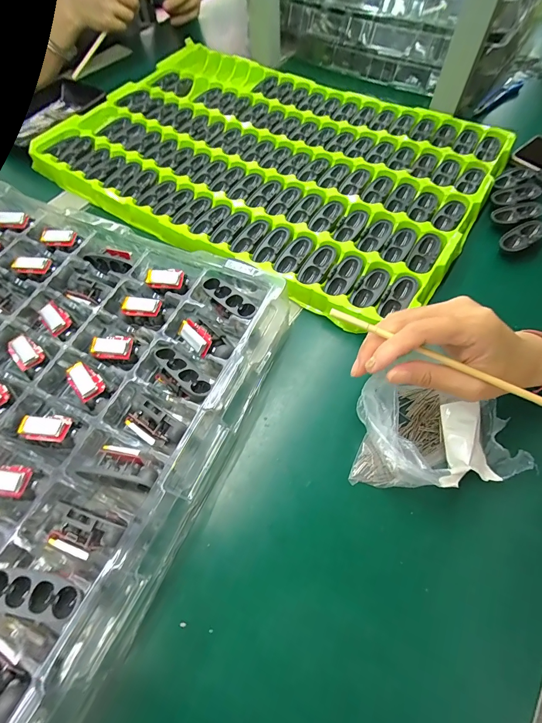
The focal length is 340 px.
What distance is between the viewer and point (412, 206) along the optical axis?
42.3 cm

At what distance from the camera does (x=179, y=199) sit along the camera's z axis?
0.454 metres

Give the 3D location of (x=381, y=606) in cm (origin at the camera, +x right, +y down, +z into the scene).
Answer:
(8.1, 18.0, 24.7)

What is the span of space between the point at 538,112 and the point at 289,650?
2.902 ft

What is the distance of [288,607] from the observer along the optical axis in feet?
0.819

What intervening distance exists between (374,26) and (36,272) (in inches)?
25.80

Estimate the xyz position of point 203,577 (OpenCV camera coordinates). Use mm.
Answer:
(-52, 166, 259)

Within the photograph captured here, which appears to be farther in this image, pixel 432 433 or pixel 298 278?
pixel 298 278

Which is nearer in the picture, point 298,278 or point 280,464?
point 280,464

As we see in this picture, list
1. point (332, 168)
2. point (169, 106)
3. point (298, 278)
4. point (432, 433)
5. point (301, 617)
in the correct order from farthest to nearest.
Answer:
1. point (169, 106)
2. point (332, 168)
3. point (298, 278)
4. point (432, 433)
5. point (301, 617)

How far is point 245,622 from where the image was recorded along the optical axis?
9.71 inches

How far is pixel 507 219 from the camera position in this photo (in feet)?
1.366

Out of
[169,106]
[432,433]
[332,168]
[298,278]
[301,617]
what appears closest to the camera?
[301,617]

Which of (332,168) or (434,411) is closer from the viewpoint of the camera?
(434,411)

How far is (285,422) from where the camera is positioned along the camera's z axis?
0.314 metres

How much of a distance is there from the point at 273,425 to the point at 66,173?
1.480 ft

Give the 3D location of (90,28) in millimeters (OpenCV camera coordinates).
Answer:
(-298, -550, 555)

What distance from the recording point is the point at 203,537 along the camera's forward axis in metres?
0.271

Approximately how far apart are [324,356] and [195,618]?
0.244m

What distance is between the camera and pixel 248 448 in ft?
1.001

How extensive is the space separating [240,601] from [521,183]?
0.568 m

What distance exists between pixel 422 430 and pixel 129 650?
28.6 cm
